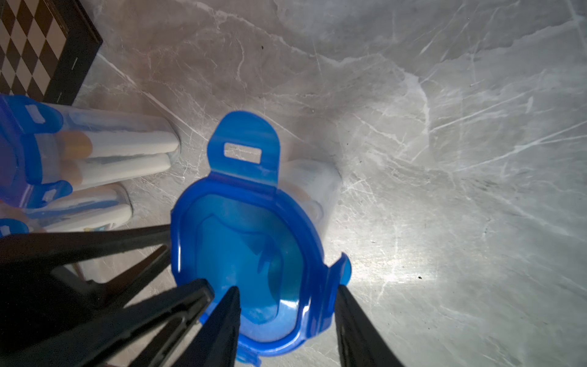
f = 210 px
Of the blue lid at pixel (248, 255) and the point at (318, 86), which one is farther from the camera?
point at (318, 86)
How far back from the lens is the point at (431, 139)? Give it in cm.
18.5
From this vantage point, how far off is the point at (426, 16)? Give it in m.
0.172
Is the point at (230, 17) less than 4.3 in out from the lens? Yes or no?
No
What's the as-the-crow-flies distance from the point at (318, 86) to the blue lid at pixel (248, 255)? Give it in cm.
17.3
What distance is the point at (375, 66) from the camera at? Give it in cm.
19.1
